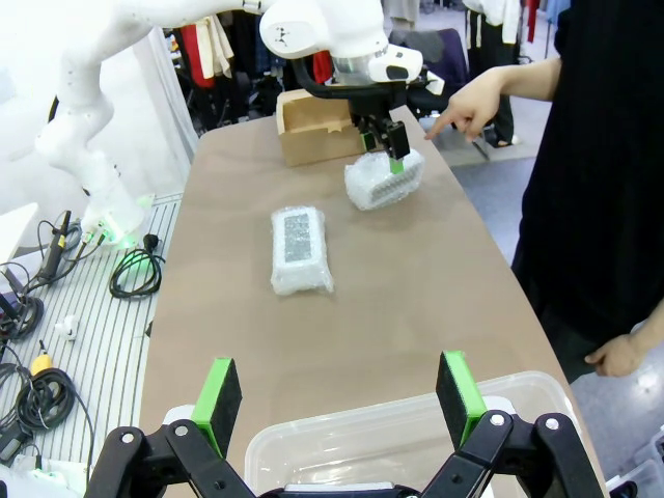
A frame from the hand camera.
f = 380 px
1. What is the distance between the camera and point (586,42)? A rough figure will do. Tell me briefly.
Depth: 41 cm.
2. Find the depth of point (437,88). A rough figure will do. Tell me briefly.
55 cm.
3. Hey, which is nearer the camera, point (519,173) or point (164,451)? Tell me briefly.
Point (164,451) is nearer.
